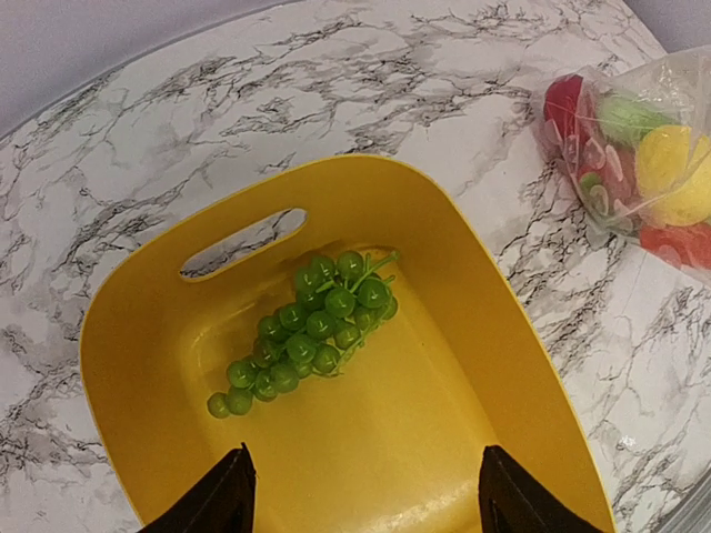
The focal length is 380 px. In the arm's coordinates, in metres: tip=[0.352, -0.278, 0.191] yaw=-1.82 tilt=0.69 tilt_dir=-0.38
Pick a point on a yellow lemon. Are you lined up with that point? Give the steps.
Yellow lemon: at (672, 177)
Where the gripper would land if lowered straight down: (342, 408)
Gap right in the picture: about 0.231 m
Gap up in the picture: about 0.142 m
Picture right, in the arm's axes = (cos(yaw), sin(yaw)) = (cos(-1.82), sin(-1.82)) = (-0.247, -0.969)
Picture up, in the arm's axes = (-sin(yaw), cos(yaw)) = (0.969, -0.247)
Move = gap right * picture right + gap up * picture up = 0.231 * (-0.247, -0.969) + 0.142 * (0.969, -0.247) = (0.081, -0.259) m
Target = tip + move = (0.352, -0.278) + (0.081, -0.259) = (0.433, -0.537) m
Length of the move = sqrt(0.081^2 + (-0.259)^2) = 0.271 m
Lined up (within 0.02 m)? 0.271 >= 0.02, so no
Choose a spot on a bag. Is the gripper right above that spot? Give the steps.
Bag: at (626, 136)
Where the gripper would land if lowered straight down: (342, 408)
Gap right in the picture: about 0.220 m
Gap up in the picture: about 0.189 m
Picture right, in the arm's axes = (cos(yaw), sin(yaw)) = (cos(-1.82), sin(-1.82)) = (-0.247, -0.969)
Picture up, in the arm's axes = (-sin(yaw), cos(yaw)) = (0.969, -0.247)
Move = gap right * picture right + gap up * picture up = 0.220 * (-0.247, -0.969) + 0.189 * (0.969, -0.247) = (0.129, -0.260) m
Target = tip + move = (0.352, -0.278) + (0.129, -0.260) = (0.481, -0.538) m
Length of the move = sqrt(0.129^2 + (-0.260)^2) = 0.290 m
Lined up (within 0.02 m)? 0.290 >= 0.02, so no
